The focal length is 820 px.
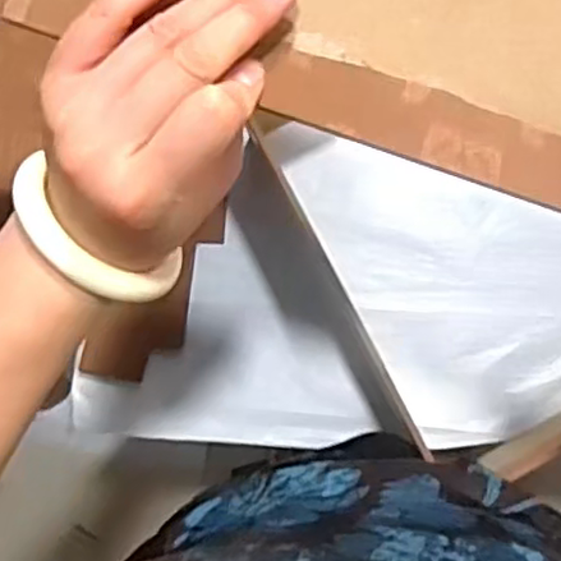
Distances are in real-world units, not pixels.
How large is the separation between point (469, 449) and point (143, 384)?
0.271 meters

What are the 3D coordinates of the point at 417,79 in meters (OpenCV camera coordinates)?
(0.052, -0.076, 0.298)

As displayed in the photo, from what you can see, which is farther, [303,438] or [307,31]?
[303,438]

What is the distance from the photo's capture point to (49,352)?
0.340 m

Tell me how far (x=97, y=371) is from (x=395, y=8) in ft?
1.540

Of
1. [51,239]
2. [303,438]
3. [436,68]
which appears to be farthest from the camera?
[303,438]

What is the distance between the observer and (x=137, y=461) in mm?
1416

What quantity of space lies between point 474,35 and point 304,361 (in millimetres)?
430

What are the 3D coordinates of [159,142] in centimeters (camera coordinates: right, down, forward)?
(-4.0, -4.6, 26.8)

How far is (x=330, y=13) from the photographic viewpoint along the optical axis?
30.1cm

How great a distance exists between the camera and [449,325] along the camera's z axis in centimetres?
68.9

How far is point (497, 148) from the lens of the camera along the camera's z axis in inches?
11.59

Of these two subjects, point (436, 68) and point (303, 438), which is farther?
point (303, 438)

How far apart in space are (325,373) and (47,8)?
0.447 metres

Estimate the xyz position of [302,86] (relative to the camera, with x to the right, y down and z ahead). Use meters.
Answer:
(0.008, -0.073, 0.297)

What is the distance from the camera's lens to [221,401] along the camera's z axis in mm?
700

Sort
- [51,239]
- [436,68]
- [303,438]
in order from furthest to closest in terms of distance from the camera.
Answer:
[303,438]
[51,239]
[436,68]

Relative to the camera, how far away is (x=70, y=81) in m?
0.287

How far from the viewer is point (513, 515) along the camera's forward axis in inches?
15.83

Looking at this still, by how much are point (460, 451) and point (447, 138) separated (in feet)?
1.400

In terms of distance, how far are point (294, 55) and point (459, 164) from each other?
74 millimetres

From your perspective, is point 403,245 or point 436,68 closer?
point 436,68

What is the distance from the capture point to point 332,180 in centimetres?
70.0
